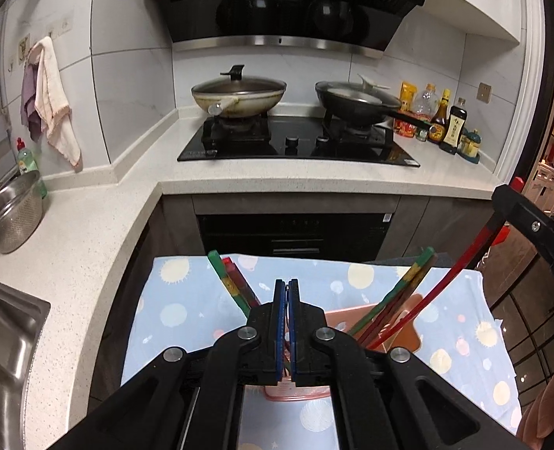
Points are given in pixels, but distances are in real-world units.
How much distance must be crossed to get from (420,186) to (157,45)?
103.2 centimetres

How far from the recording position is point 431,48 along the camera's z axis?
75.6 cm

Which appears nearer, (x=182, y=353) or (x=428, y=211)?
(x=182, y=353)

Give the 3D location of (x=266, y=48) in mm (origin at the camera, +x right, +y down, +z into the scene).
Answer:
(-52, -742, 810)

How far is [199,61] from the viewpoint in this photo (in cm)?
82.3

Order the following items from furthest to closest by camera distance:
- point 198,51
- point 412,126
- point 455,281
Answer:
point 412,126
point 198,51
point 455,281

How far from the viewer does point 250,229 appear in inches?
27.26

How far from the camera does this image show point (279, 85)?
694 millimetres

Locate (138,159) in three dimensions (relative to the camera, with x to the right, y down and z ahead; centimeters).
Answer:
(-43.5, -20.1, 63.9)

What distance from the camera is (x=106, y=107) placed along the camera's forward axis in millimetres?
448

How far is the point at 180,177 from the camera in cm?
56.1

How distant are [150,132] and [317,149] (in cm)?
57.3

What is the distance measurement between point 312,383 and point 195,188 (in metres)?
0.565

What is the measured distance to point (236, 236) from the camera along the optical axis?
70.5cm

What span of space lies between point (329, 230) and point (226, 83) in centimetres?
56.6

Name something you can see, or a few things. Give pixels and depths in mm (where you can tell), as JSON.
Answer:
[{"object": "white counter", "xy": [91, 224], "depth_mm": 416}, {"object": "black hob", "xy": [298, 142], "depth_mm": 734}, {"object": "steel colander", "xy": [13, 216]}, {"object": "blue patterned cloth", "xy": [193, 313], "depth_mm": 348}]

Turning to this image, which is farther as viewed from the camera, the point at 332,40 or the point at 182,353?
the point at 332,40

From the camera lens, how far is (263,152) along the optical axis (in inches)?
26.28
